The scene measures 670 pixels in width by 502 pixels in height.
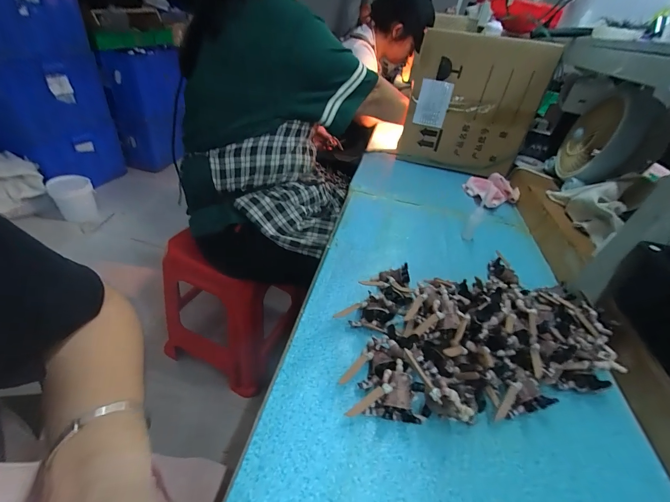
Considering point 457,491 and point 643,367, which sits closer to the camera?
point 457,491

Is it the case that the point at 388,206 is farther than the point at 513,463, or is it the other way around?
the point at 388,206

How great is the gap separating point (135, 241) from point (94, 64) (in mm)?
837

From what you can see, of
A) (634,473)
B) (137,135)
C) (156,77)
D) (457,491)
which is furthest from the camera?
(137,135)

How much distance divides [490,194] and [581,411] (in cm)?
49.9

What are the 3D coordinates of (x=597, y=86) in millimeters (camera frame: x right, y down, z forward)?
(647, -404, 747)

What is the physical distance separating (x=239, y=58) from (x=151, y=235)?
3.143 ft

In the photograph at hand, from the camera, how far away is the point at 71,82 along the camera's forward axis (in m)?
1.31

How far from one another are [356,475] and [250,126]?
2.037 feet

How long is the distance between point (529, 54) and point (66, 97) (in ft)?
5.82

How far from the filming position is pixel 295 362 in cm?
35.7

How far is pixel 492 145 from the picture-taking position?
2.746ft

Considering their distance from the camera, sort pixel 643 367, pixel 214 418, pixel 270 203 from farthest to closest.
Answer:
1. pixel 214 418
2. pixel 270 203
3. pixel 643 367

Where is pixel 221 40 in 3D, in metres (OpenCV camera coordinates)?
(-0.372, -0.690, 0.992)

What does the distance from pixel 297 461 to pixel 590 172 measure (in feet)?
2.62

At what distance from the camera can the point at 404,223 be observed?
0.63 metres

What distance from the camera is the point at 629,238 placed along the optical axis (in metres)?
0.40

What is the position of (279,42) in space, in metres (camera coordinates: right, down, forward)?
(-0.153, -0.572, 0.831)

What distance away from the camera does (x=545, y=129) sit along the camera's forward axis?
2.837 ft

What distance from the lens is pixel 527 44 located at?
2.251ft

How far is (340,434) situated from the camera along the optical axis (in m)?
0.30

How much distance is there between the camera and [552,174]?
81.6 cm

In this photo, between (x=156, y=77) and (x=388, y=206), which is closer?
(x=388, y=206)
